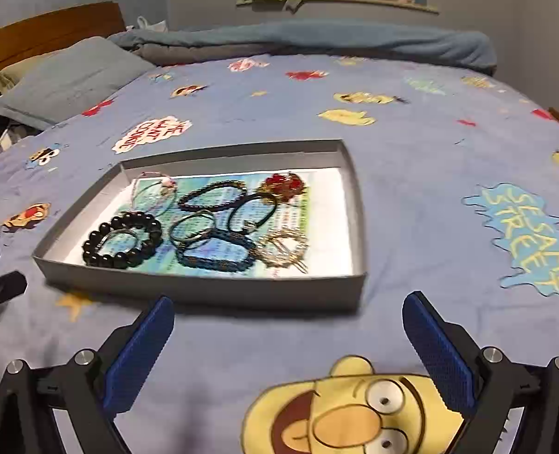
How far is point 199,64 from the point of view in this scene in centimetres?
101.4

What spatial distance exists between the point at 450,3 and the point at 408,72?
1.674m

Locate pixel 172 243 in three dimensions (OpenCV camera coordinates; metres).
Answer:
(-0.096, 0.015, 0.244)

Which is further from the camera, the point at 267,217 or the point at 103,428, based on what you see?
the point at 267,217

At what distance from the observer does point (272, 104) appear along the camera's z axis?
0.532 metres

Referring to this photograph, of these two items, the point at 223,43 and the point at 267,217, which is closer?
the point at 267,217

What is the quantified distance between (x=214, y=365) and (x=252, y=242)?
4.09 inches

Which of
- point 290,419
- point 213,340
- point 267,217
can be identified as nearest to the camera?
point 290,419

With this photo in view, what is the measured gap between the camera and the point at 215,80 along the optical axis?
2.497 ft

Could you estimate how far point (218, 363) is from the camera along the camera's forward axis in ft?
0.527

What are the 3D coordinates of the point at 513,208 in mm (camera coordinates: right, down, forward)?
(250, -17, 230)

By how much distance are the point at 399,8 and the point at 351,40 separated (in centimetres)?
128.1

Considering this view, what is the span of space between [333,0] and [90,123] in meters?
2.048

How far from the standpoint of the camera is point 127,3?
134.9 centimetres

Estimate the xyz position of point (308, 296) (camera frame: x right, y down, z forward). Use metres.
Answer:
(0.017, 0.041, 0.164)

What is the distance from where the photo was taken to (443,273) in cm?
18.8

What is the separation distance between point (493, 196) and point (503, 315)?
15.8 centimetres

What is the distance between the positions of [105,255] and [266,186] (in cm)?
17.3

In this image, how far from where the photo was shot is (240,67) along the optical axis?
2.878ft

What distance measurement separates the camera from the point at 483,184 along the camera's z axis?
0.880 feet

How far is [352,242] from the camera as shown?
0.684 feet

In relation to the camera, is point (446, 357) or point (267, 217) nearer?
point (446, 357)

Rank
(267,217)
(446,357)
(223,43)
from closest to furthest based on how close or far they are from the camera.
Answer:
(446,357), (267,217), (223,43)
